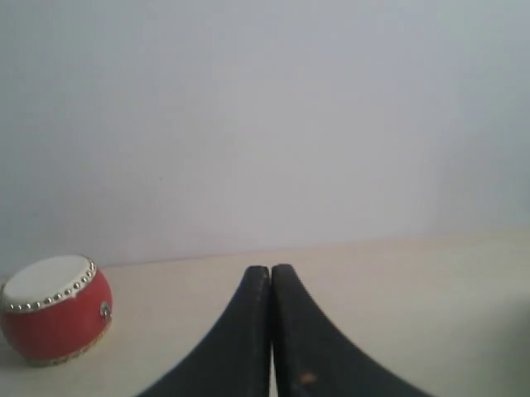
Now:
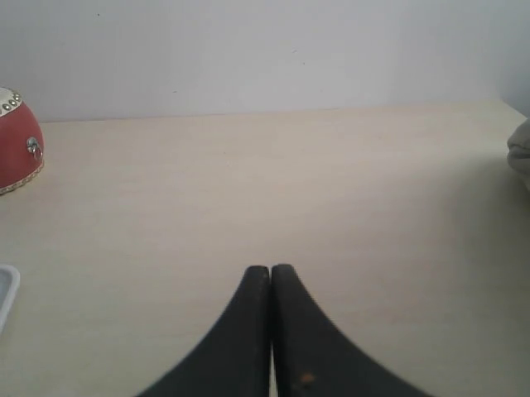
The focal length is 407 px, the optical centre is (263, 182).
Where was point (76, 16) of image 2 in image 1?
[140, 179]
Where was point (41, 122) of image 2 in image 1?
[108, 265]
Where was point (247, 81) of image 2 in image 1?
[290, 218]
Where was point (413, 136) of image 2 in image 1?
[458, 270]
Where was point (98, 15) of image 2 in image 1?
[159, 177]
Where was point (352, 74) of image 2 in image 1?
[389, 206]
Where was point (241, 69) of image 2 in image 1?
[284, 209]
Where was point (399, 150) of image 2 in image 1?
[445, 288]
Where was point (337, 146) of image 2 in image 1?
[382, 285]
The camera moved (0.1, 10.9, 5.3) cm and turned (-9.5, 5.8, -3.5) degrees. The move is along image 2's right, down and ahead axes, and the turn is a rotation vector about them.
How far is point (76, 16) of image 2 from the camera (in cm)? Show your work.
Match in image 1: (140, 179)
Lens distortion: small
With the camera's turn undone = (140, 179) rotated by (9.5, -5.8, 3.5) degrees = (93, 100)
Disparity in y = 100 − 16 = 84 px
Pixels from centre = 100 − 182 = -82 px
Depth = (focal length × move down − pixels from centre × move ahead) ÷ disparity = (407 × 10.9 − (-82) × 5.3) ÷ 84 = (4436.3 − (-434.6)) ÷ 84 = 4870.9 ÷ 84 = 58.0 cm
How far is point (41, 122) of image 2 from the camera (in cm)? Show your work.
Match in image 1: (108, 265)
Lens distortion: small
With the camera's turn undone = (108, 265) rotated by (9.5, -5.8, 3.5) degrees = (59, 187)
Disparity in y = 187 − 122 = 65 px
Pixels from centre = 187 − 182 = 5 px
Depth = (focal length × move down − pixels from centre × move ahead) ÷ disparity = (407 × 10.9 − 5 × 5.3) ÷ 65 = (4436.3 − 26.5) ÷ 65 = 4409.8 ÷ 65 = 67.8 cm
